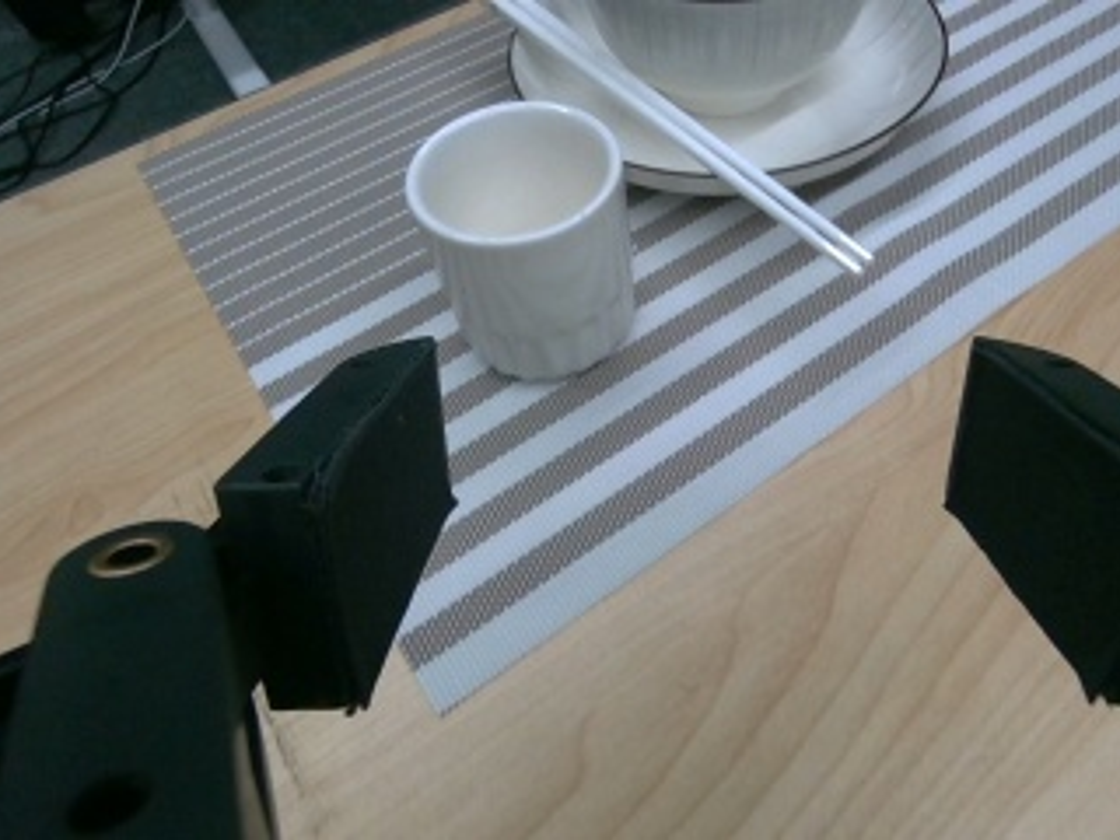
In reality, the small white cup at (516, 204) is 6 centimeters wide.
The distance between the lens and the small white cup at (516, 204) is 26 centimeters.
